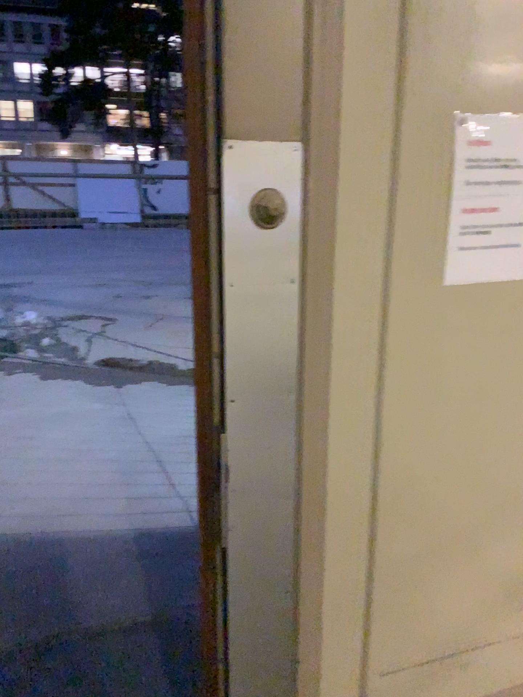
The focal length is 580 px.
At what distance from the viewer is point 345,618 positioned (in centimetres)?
117

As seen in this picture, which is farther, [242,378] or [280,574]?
[280,574]

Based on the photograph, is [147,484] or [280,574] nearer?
[280,574]

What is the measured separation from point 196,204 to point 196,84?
0.18 m

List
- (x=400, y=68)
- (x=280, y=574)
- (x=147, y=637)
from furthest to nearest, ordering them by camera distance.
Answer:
(x=147, y=637)
(x=280, y=574)
(x=400, y=68)

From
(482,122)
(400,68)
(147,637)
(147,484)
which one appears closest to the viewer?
(400,68)

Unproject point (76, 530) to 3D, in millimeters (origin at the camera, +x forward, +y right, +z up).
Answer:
(2680, -854, -882)

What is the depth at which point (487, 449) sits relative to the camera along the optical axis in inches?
46.8

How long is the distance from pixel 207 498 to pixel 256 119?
2.08 ft

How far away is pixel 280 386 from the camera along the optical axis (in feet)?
3.29

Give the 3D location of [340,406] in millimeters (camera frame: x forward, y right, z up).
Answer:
(1060, 147, -119)

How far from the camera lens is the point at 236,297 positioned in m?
0.94

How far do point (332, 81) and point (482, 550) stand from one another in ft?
3.26

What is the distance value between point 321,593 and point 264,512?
23 cm

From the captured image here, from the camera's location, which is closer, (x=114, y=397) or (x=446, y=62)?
(x=446, y=62)

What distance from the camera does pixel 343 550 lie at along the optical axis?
1.13m

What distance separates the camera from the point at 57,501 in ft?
9.73

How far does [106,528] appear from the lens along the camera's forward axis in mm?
2697

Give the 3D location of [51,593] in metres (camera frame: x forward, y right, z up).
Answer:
(2.23, -0.81, -0.98)

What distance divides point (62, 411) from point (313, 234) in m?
3.76

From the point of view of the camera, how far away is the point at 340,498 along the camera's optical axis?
3.62 ft

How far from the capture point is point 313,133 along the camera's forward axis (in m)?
0.91

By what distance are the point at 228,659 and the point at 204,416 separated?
0.50 m
